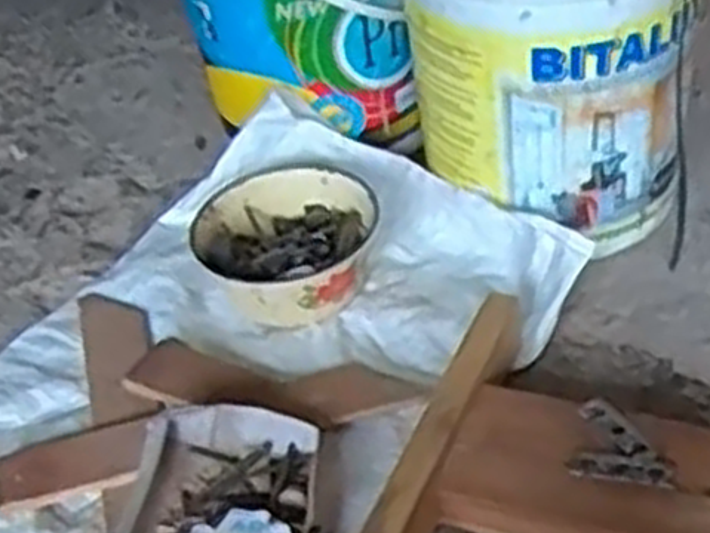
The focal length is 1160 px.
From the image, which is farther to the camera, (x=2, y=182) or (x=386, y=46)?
(x=2, y=182)

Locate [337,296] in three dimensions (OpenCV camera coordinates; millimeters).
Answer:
(-17, 30, 1132)

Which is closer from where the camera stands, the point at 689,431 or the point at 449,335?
the point at 689,431

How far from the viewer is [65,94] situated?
157.1cm

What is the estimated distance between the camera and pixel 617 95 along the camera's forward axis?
105.0 cm

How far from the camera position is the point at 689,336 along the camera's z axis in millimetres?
1092

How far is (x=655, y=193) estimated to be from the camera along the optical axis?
1170 millimetres

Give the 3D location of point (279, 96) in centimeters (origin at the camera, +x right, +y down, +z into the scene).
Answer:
(-8.0, -18.0, 124.5)

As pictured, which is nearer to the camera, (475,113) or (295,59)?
(475,113)

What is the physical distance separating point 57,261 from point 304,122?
31.1 cm

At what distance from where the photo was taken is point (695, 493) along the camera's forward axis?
2.860 feet

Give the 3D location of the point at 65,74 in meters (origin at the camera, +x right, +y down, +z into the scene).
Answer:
(-0.390, -0.260, 1.605)

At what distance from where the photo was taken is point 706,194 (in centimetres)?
123.3

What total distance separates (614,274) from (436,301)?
185 mm

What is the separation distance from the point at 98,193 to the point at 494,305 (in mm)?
543

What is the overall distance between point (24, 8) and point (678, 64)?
1.023 m

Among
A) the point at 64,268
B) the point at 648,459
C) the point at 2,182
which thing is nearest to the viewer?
the point at 648,459

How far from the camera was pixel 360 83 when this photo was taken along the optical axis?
1253mm

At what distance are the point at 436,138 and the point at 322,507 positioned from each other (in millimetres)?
402

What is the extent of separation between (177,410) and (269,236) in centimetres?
27.2

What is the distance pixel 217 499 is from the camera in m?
0.976

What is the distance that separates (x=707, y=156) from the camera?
1294mm

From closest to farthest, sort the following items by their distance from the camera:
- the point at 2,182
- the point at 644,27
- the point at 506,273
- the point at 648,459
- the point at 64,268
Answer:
the point at 648,459, the point at 644,27, the point at 506,273, the point at 64,268, the point at 2,182
